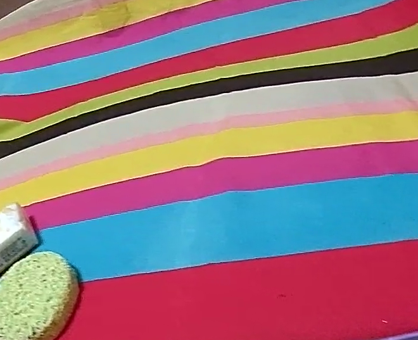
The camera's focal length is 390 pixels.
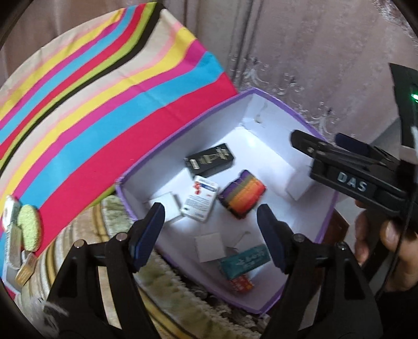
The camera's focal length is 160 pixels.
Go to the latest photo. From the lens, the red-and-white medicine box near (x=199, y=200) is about 9.8 inches away.
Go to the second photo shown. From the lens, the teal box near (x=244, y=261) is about 7.4 inches away.
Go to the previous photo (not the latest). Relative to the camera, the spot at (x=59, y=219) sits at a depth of 12.9 inches.
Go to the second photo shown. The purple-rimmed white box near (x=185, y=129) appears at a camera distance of 8.8 inches.
